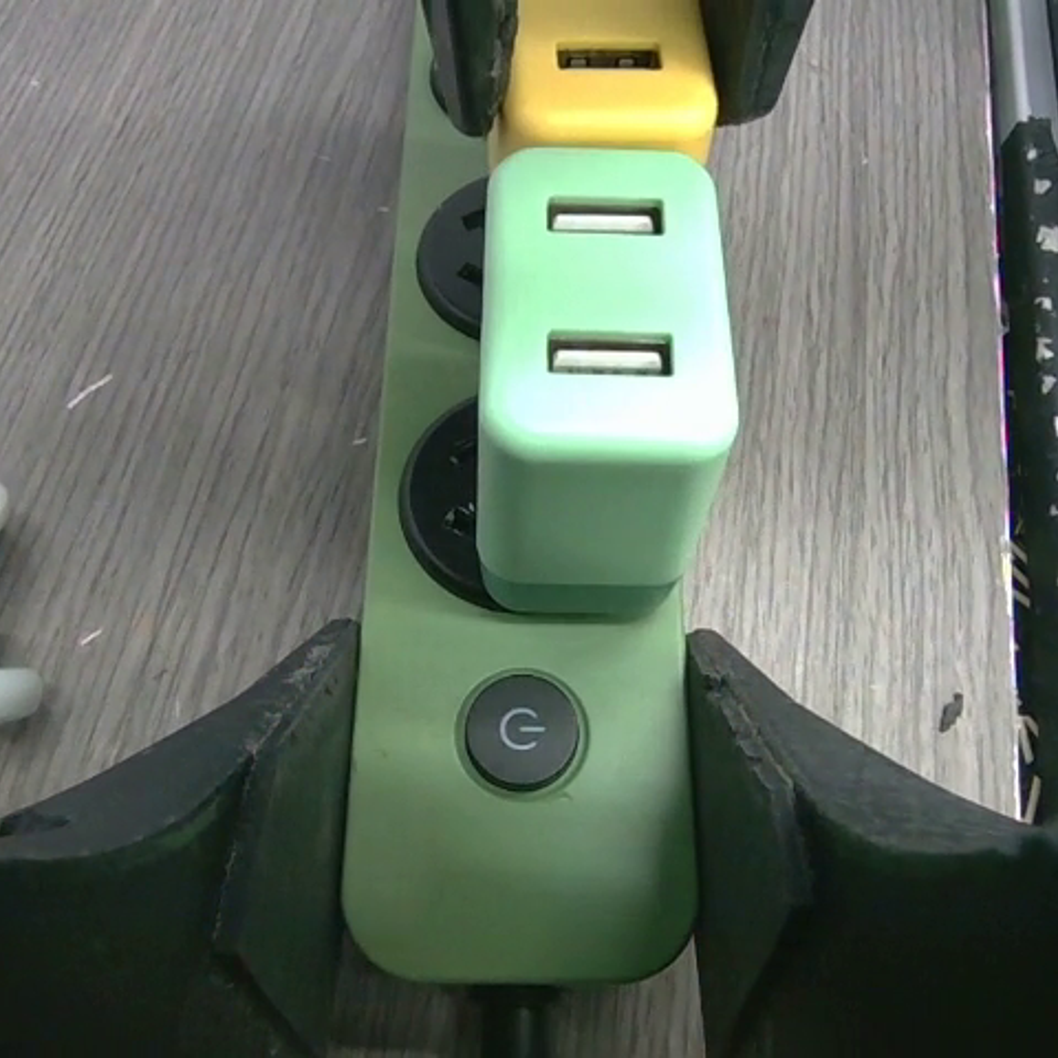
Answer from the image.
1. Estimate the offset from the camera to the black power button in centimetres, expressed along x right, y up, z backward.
[-0.1, -2.3, -12.4]
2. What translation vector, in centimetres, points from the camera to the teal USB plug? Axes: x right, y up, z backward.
[0.7, 1.3, -9.3]
